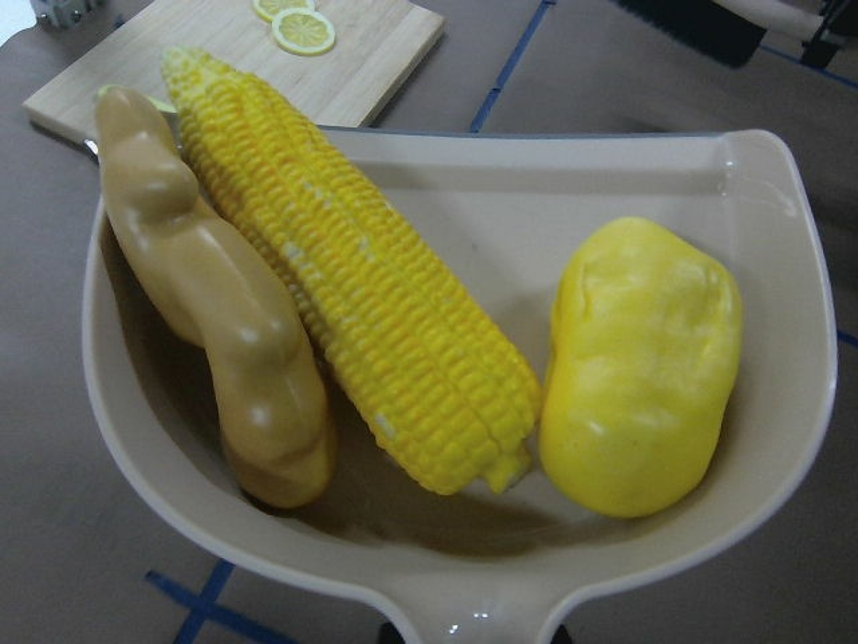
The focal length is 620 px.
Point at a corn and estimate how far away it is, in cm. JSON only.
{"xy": [363, 297], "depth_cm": 17.7}
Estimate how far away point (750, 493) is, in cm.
16.2
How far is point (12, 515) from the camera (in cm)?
36.4
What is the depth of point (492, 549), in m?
0.185
